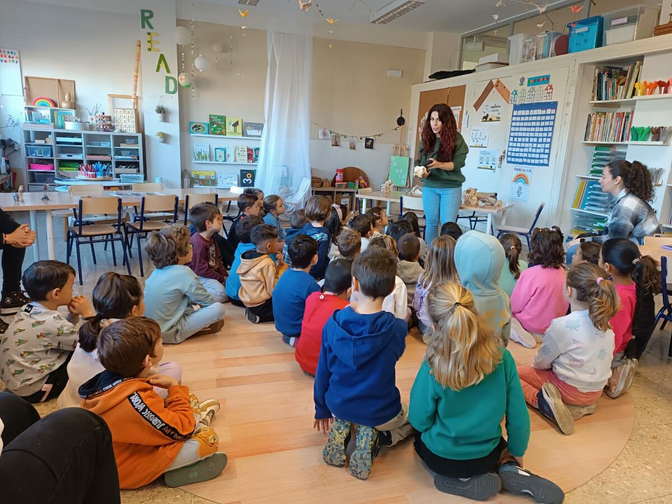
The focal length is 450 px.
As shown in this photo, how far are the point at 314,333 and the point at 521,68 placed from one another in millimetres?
5443

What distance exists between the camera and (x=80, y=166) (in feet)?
21.8

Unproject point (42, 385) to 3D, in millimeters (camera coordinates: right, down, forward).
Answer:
(-1317, 596, 2025)

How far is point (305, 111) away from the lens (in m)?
6.54

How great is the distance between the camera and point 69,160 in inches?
270

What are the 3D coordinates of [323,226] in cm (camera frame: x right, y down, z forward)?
(-10, -20, 362)

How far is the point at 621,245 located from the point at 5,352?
299cm

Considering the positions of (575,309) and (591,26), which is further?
(591,26)

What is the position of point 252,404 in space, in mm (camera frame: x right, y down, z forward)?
(-393, 722, 2137)

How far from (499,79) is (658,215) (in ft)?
9.83

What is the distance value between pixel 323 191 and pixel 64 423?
7.26 metres

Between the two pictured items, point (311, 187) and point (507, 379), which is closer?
point (507, 379)

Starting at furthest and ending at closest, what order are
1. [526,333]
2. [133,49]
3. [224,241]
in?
[133,49], [224,241], [526,333]

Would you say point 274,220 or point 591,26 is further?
point 591,26

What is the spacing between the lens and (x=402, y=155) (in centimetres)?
855

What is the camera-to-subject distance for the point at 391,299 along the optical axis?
262 centimetres

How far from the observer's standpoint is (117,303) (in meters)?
1.92

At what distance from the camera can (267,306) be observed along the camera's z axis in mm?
3082

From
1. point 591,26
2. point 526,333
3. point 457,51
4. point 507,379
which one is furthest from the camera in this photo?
point 457,51

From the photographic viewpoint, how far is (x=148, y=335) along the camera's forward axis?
1477 mm

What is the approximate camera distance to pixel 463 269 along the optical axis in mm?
2062

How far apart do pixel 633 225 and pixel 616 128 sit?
7.46 feet

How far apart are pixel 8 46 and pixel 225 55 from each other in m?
3.03
